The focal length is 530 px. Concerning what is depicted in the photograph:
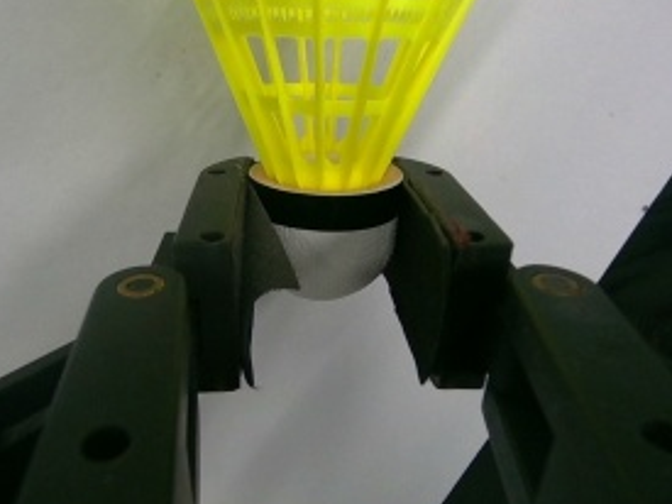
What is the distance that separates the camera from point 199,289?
0.246 ft

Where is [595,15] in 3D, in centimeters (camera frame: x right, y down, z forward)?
(6.9, -6.4, 14.7)

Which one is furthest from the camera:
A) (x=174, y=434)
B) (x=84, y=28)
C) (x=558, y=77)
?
(x=558, y=77)

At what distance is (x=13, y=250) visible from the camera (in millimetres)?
112

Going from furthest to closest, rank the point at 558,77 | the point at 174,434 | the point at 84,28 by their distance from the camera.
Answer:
the point at 558,77, the point at 84,28, the point at 174,434

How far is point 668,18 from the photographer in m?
0.154

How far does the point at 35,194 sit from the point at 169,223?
0.097 ft

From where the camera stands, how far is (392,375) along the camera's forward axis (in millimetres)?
147

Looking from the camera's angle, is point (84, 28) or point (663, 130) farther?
point (663, 130)

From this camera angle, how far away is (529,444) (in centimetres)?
7.5

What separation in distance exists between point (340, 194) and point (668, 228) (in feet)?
0.785

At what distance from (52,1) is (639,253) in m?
0.259

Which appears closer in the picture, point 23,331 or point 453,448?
point 23,331

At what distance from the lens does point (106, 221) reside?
4.61 inches

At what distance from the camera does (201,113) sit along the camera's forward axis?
0.119 meters

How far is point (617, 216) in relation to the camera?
161mm

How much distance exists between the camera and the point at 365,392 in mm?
146

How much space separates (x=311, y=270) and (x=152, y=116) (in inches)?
2.30

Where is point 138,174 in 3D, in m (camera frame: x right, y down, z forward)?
(-0.045, -0.018, 0.117)

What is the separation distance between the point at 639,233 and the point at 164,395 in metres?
0.263

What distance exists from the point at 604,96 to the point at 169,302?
136mm

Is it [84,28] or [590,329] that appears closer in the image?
[590,329]

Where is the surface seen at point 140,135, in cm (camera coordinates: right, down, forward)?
(-4.4, -2.6, 11.6)
